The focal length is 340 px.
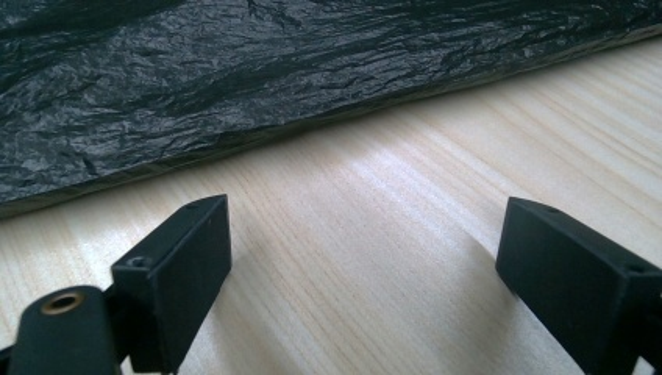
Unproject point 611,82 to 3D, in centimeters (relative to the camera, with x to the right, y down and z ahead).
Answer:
(14.1, -5.4, 16.9)

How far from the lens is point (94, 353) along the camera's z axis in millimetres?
48

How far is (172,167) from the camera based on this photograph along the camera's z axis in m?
0.132

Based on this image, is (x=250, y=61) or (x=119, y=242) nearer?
(x=119, y=242)

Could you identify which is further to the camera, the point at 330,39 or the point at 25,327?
the point at 330,39

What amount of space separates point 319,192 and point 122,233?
0.238ft

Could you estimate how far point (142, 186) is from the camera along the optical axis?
130 millimetres

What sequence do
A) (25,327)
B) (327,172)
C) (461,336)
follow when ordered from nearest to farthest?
(25,327), (461,336), (327,172)

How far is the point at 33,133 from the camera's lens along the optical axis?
135 millimetres

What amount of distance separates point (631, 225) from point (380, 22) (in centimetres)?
13.9

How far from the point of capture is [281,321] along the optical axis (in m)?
0.116

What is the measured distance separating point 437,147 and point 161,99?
4.79 inches

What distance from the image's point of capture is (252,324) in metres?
0.115

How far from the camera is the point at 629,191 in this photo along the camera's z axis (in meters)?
0.140

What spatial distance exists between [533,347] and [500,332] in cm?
1.4

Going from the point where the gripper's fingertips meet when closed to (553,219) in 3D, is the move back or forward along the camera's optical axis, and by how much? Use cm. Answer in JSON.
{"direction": "back", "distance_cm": 3.2}

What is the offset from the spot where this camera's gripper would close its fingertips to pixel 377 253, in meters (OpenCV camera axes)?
(0.009, 0.016, 0.015)

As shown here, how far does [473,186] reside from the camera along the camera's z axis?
140 mm

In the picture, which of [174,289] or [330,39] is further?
[330,39]

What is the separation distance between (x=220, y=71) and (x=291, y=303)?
10.6 centimetres

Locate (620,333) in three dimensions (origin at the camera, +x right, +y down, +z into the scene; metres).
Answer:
(0.056, 0.028, 0.064)

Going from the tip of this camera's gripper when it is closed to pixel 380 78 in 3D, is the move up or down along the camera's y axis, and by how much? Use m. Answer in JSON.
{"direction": "up", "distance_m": 0.057}

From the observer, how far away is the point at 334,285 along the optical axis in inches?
4.78

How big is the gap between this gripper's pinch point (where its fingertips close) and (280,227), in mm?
35

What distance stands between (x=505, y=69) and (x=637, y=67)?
0.255 ft

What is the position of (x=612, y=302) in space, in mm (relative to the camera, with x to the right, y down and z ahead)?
(54, 22, 64)

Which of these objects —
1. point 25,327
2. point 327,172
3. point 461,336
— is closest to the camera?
point 25,327
